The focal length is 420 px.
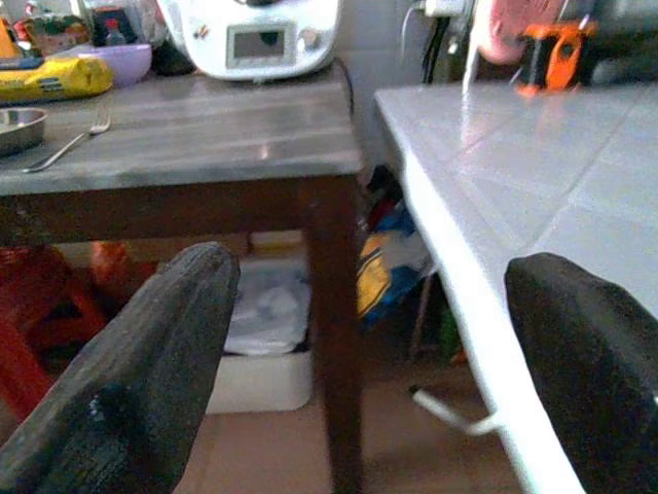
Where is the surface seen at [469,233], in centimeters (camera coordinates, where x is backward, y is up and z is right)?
(-26.7, 0.4, 9.1)

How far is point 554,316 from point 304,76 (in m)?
0.779

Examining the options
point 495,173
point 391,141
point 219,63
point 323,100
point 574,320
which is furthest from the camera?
point 219,63

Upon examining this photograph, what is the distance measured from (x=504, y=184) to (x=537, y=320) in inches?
10.45

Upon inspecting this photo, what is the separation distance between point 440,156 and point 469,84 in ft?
1.159

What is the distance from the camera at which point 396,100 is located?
2.045 ft

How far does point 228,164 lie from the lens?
0.416 meters

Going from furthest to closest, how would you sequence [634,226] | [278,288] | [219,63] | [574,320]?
[278,288], [219,63], [634,226], [574,320]

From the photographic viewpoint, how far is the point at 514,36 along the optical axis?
614 millimetres

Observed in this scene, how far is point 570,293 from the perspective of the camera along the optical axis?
77 millimetres

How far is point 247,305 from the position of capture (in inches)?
36.78

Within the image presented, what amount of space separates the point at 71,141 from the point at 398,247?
0.569 m

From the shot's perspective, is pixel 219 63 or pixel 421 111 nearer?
pixel 421 111

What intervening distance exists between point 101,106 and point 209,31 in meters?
0.232

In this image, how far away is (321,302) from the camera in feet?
1.781

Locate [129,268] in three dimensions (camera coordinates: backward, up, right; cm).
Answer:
(-108.7, -7.3, -51.5)

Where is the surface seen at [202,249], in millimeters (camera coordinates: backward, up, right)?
(-93, -2, -28)

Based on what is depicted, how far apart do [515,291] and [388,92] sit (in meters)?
0.637

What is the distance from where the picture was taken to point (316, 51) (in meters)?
0.727

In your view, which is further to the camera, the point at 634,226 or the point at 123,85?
the point at 123,85

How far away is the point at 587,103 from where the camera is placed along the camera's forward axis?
528mm

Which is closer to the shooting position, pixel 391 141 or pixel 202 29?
pixel 391 141

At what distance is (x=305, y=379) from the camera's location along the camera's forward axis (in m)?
0.957
